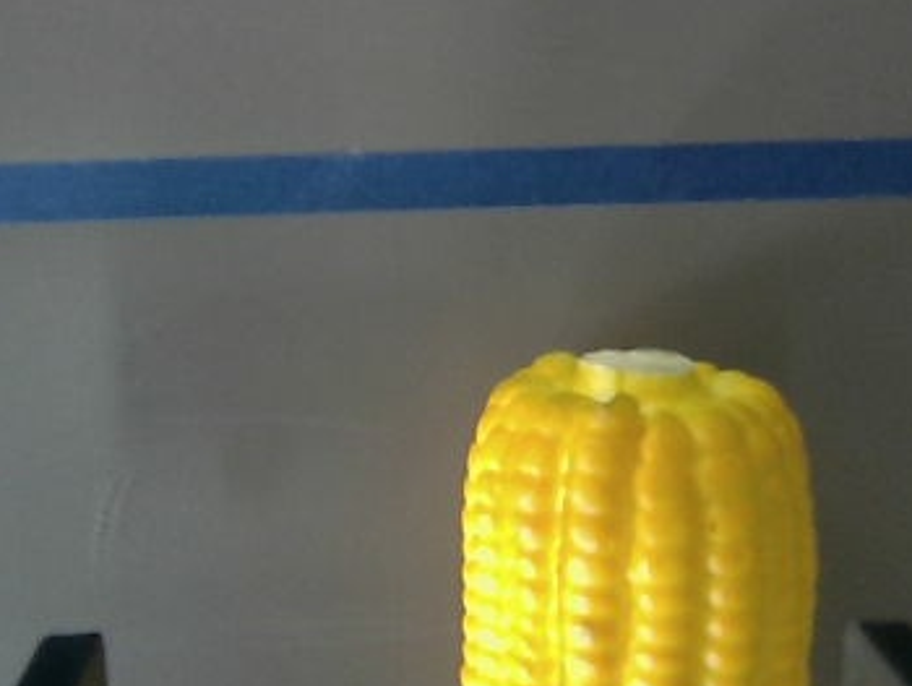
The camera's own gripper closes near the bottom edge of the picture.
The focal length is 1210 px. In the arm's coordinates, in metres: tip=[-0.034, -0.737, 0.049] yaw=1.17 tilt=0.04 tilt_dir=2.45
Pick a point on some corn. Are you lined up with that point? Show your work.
Corn: pixel (639, 538)
Going straight down, the gripper lands at: (456, 611)
Error right in the picture: about 0.023 m
Error up in the picture: about 0.014 m
Picture right, in the arm's axes = (cos(yaw), sin(yaw)) = (cos(1.17), sin(1.17)) = (0.390, 0.921)
Picture up, in the arm's axes = (-sin(yaw), cos(yaw)) = (-0.921, 0.390)
Move = error right * picture right + error up * picture up = 0.023 * (0.390, 0.921) + 0.014 * (-0.921, 0.390) = (-0.004, 0.027) m
Goal = tip + move = (-0.034, -0.737) + (-0.004, 0.027) = (-0.038, -0.710) m
Distance to move = sqrt((-0.004)^2 + 0.027^2) = 0.027 m
Lined up (within 0.02 m)? 0.027 >= 0.02, so no
